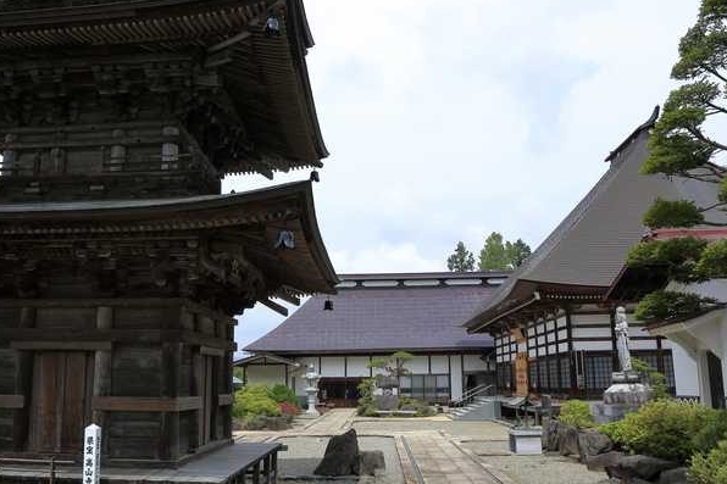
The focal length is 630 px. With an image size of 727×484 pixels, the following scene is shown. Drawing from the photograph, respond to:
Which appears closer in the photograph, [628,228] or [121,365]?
[121,365]

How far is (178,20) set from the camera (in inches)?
318

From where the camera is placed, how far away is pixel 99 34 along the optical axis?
8281mm

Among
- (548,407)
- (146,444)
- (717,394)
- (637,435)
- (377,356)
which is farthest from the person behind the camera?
(377,356)

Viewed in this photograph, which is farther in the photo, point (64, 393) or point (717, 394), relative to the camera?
point (717, 394)

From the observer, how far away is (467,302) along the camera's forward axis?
44.7m

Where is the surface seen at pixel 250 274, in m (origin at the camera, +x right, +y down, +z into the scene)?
(-1.80, 0.52, 9.93)

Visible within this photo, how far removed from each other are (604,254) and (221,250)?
19587mm

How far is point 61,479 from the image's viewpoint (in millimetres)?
7663

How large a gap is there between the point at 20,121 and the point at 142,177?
2.48m

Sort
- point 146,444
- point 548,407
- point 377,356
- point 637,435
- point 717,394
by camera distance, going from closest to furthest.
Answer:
point 146,444
point 637,435
point 717,394
point 548,407
point 377,356

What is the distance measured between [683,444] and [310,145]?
8320 mm

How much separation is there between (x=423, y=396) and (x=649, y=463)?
91.8ft

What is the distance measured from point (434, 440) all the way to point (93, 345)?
1474 centimetres

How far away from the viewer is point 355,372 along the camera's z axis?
39.5 metres

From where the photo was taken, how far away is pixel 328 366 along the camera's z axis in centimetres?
3953

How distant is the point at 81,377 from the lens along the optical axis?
860 centimetres

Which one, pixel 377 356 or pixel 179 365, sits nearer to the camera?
pixel 179 365

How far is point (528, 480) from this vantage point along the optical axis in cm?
1281

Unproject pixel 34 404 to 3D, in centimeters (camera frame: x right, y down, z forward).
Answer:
(-463, 228, 860)

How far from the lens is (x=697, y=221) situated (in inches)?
380

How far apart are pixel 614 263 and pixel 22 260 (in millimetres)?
20702

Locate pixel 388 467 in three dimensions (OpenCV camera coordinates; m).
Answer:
(0.57, 5.32, 14.87)
